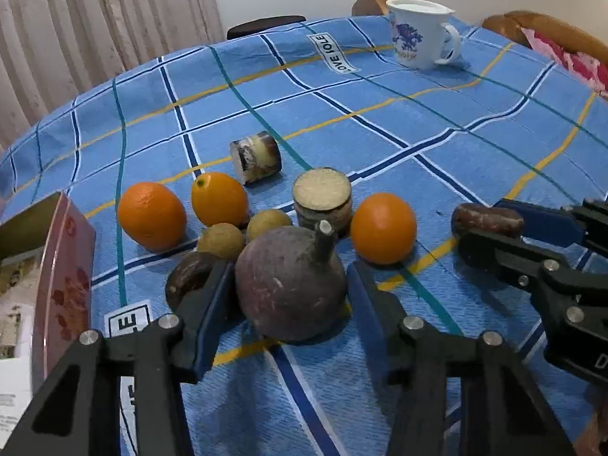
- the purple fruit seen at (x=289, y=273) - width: 1.7 inches
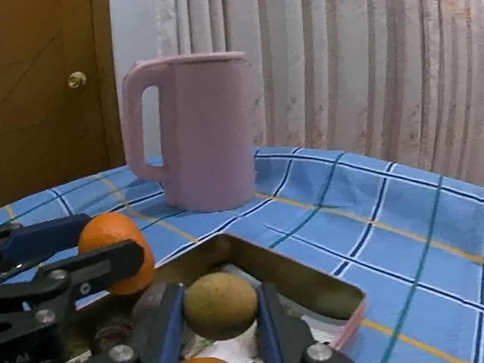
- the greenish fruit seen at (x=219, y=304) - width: 1.0 inches
